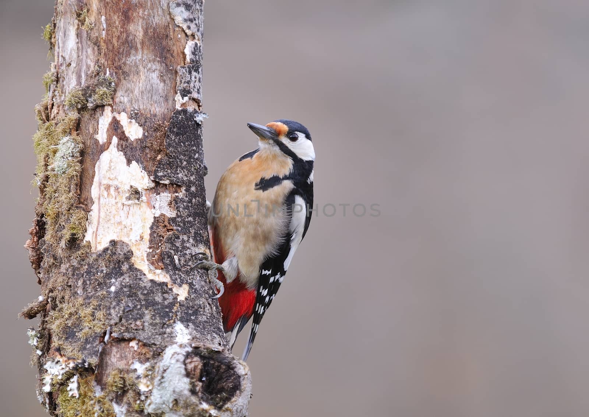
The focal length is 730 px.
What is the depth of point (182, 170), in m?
0.51
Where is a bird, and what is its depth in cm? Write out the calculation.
Pixel: (260, 223)
Edge pixels: (230, 347), (285, 119)
Size in the image = sqrt((285 - 230)^2 + (347 - 119)^2) = 235 px
True size: about 19.5 cm
Distance from the camera = focal length * true size / size in the image = 730 * 19.5 / 235 = 60.6 cm
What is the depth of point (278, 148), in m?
0.61
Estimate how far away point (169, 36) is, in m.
0.51
